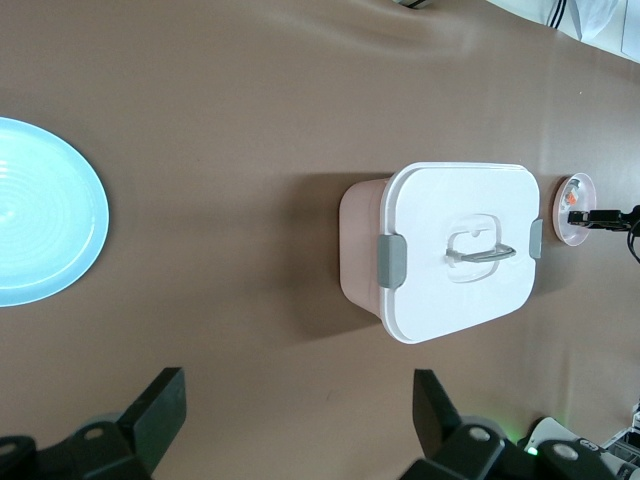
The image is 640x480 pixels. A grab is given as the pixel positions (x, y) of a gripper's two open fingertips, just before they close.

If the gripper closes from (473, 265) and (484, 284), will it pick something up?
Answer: No

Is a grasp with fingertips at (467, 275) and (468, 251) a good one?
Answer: No

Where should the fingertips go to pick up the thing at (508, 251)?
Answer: [[486, 246], [487, 266]]

